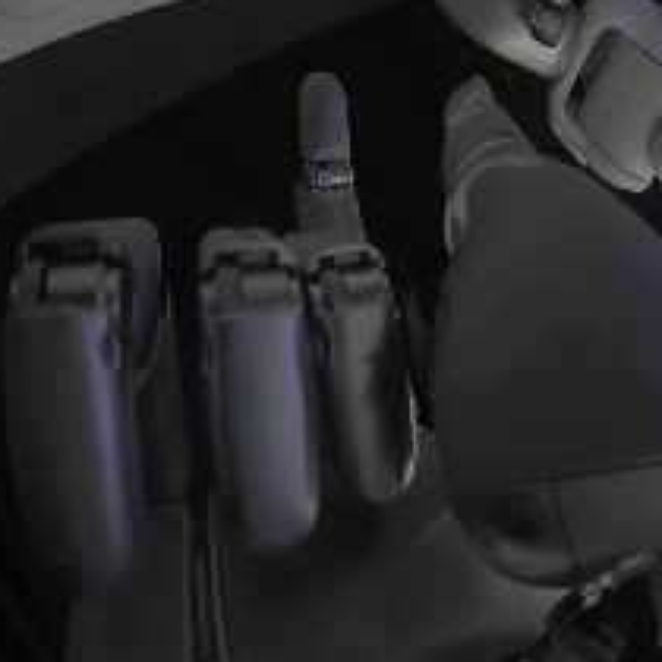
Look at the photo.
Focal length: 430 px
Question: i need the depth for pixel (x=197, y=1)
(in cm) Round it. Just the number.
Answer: 25

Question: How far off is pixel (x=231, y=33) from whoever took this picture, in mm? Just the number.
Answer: 335

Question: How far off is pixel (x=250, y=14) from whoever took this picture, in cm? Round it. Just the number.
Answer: 33

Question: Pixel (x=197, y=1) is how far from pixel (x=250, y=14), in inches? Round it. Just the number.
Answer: 4

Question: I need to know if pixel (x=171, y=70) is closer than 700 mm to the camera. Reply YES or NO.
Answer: YES

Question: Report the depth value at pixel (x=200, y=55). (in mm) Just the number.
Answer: 328

